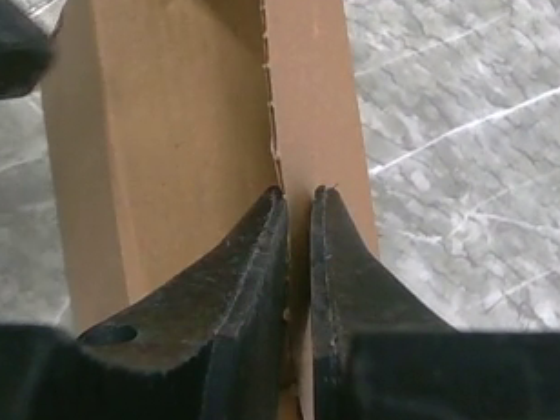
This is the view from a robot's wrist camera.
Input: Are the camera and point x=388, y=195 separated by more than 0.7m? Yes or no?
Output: no
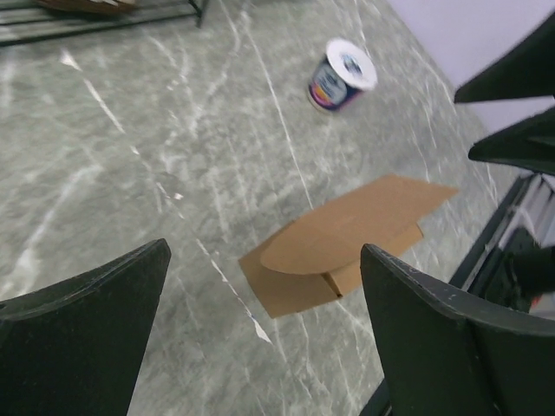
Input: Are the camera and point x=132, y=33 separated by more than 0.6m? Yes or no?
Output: no
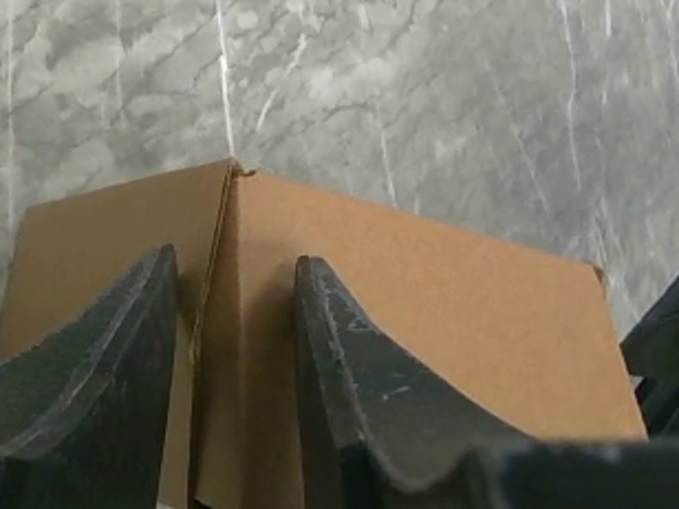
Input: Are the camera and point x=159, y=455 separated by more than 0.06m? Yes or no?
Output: yes
